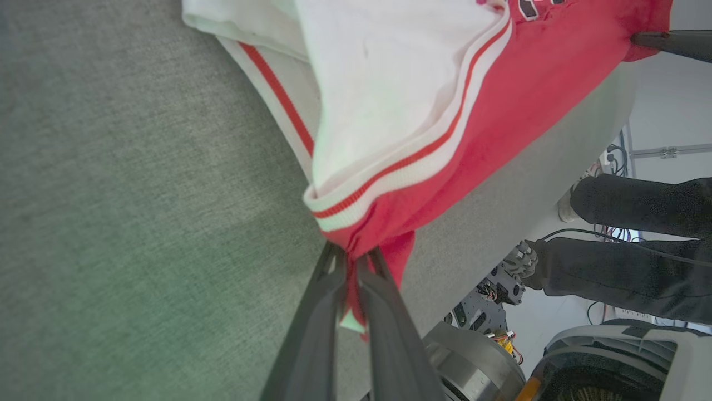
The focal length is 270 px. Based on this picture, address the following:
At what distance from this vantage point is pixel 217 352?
112mm

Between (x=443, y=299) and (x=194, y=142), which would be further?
(x=443, y=299)

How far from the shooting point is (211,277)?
0.108 metres

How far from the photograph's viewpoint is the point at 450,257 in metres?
0.186

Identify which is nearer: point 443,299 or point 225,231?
point 225,231

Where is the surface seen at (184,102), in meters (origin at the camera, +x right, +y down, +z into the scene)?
(-0.064, -0.033, 0.101)

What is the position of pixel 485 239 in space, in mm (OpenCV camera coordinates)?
(101, 38, 204)

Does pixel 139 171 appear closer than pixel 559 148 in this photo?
Yes

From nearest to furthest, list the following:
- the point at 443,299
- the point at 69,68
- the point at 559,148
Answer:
1. the point at 69,68
2. the point at 443,299
3. the point at 559,148

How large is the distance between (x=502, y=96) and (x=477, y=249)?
0.110 metres

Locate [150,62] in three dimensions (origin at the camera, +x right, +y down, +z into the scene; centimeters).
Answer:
(-7.5, -4.7, 9.6)

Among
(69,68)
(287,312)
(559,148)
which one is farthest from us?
(559,148)

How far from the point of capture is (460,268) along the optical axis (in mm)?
192

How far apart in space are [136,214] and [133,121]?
1.31 inches

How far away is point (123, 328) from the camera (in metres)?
0.095

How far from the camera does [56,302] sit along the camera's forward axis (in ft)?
0.280

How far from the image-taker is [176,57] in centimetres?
10.0

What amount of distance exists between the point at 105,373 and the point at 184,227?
0.197 feet

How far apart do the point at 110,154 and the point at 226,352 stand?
9.1 centimetres

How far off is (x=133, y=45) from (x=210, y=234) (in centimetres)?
7.4

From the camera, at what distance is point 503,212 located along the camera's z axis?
8.41 inches

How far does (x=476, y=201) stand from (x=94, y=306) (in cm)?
21.0

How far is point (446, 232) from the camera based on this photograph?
0.181 metres
